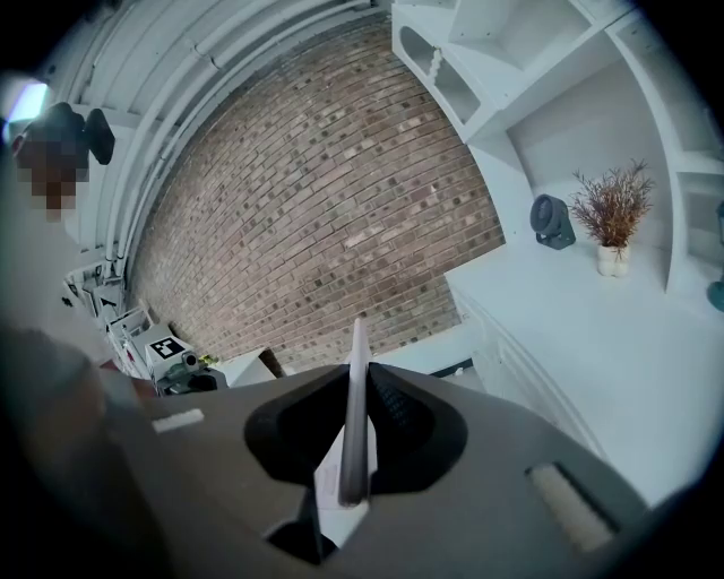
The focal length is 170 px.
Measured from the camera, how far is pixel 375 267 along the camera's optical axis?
3.089ft

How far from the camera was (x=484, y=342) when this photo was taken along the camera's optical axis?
0.536 metres

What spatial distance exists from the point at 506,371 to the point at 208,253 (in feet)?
5.945

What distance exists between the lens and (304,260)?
97.3 cm

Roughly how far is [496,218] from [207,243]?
1.927 meters

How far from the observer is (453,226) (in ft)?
2.693

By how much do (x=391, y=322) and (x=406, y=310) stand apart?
0.401 ft

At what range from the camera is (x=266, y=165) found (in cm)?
81.4

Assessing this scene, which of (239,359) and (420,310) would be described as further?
(239,359)

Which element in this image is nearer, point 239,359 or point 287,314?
point 287,314

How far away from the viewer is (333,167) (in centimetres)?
79.5

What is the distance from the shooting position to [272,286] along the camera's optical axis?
3.463ft

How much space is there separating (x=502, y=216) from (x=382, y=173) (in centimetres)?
62.6

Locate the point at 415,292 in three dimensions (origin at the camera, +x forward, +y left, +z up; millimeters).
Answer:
(958, -309, -48)

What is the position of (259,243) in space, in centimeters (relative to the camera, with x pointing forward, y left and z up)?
(97.1, 64.6, 25.4)

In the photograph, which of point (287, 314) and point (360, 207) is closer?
point (360, 207)

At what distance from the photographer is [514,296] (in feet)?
1.292

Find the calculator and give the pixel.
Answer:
(355, 408)
